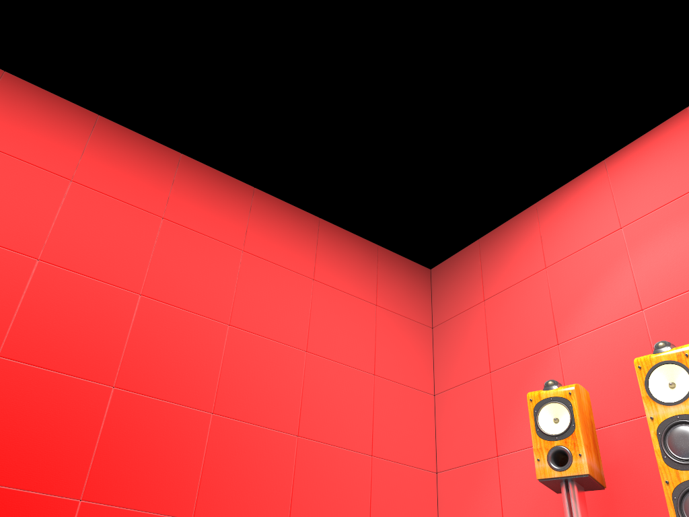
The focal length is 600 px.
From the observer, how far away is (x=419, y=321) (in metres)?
4.18

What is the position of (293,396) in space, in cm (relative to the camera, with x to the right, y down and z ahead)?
(-28, 77, 331)

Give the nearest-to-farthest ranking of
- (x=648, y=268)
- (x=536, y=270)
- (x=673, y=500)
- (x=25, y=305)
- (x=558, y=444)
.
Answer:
(x=673, y=500), (x=558, y=444), (x=25, y=305), (x=648, y=268), (x=536, y=270)

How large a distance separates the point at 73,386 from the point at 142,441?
1.30ft

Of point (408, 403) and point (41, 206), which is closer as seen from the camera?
point (41, 206)

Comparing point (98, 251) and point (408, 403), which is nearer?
point (98, 251)

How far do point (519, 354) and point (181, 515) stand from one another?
2001mm

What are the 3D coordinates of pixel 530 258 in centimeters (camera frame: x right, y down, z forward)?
(114, 0, 367)

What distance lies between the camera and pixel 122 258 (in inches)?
121

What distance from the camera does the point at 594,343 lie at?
3.06 metres

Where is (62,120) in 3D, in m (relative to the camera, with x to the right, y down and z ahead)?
(-1.53, -0.75, 3.24)

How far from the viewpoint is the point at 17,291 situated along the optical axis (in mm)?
2718

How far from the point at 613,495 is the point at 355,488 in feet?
4.31

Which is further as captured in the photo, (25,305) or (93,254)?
(93,254)

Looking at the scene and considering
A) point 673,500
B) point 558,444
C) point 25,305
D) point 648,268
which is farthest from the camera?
point 648,268

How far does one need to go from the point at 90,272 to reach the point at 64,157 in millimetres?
672

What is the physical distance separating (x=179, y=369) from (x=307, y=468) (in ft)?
2.82

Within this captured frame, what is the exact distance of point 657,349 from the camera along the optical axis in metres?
2.18

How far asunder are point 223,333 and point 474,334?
1613mm

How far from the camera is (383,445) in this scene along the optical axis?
11.6 ft

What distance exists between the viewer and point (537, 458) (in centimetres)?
239

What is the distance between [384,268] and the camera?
421 cm

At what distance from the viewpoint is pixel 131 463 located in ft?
8.77
